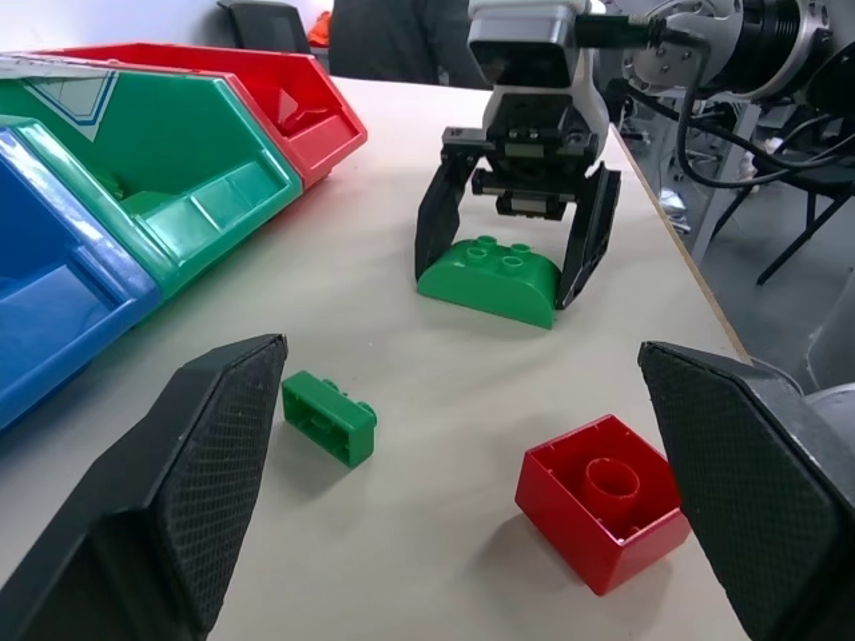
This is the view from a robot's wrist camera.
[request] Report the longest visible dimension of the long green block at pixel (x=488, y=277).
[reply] approx. 0.053 m
